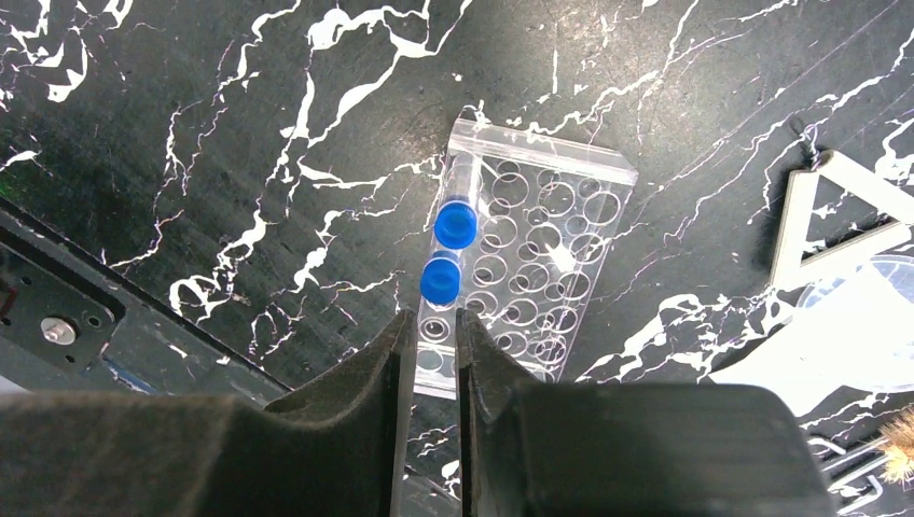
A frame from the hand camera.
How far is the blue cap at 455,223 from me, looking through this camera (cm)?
approximately 14.0 centimetres
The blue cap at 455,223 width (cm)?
approximately 1.3 centimetres
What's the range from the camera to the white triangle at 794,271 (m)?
approximately 0.221 metres
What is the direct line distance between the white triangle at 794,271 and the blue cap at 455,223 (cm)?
approximately 18.1 centimetres
